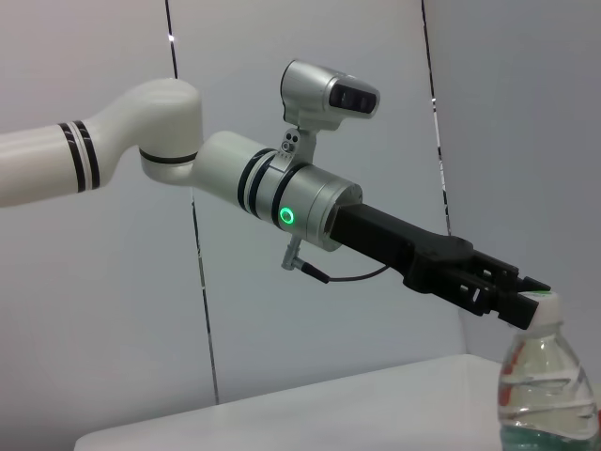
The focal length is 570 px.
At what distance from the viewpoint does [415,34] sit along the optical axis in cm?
92.2

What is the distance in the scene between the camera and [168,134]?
1.475 feet

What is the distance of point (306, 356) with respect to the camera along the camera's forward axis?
0.869m

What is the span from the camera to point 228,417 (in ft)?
2.432

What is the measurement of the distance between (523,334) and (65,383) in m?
0.638

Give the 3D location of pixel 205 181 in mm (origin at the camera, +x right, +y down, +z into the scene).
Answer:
(-84, -37, 471)

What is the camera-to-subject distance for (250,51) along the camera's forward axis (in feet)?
2.777

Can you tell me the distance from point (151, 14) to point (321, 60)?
25.5 cm

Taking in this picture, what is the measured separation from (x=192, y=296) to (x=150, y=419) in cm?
18.0

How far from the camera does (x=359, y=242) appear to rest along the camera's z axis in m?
0.426

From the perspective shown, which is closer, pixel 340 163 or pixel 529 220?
pixel 529 220

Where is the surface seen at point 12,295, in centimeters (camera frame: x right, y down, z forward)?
(-39.0, 9.1, 76.2)

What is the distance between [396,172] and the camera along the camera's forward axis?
91.1 centimetres

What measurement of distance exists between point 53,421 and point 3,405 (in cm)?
6.6

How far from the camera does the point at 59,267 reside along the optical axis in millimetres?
779

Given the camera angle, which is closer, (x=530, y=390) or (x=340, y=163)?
(x=530, y=390)
